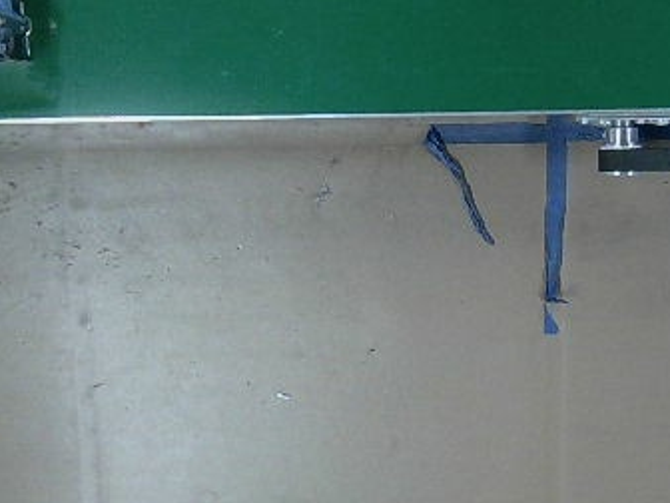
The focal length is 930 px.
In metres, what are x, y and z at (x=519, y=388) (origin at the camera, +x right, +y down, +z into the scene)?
(0.095, 0.071, 0.471)

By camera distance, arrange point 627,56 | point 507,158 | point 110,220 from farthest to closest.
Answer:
point 110,220 > point 507,158 > point 627,56

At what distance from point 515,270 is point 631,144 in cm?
9.4

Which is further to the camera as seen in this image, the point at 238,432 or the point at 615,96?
the point at 238,432

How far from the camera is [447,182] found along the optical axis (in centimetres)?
46.4

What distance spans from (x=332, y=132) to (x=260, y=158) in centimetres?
3.9

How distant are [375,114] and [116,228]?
0.17m

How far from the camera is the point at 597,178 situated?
45.4 cm

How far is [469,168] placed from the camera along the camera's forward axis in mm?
462

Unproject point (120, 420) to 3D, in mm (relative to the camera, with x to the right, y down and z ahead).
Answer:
(-113, 90, 503)

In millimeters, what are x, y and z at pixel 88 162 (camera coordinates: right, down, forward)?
(-125, -45, 488)

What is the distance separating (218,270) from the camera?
48.6cm

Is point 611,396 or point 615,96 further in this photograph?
point 611,396

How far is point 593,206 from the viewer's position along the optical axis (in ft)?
1.50

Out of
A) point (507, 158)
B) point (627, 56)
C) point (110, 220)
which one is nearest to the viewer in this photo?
point (627, 56)

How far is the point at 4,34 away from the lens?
39.3cm

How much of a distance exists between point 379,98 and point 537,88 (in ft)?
0.22

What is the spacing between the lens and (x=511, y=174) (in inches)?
18.08

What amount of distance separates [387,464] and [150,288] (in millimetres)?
154

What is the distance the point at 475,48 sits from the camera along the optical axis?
38.5 cm

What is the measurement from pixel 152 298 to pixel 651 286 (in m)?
0.26

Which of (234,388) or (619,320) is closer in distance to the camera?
(619,320)

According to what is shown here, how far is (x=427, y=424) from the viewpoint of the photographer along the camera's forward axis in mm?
480
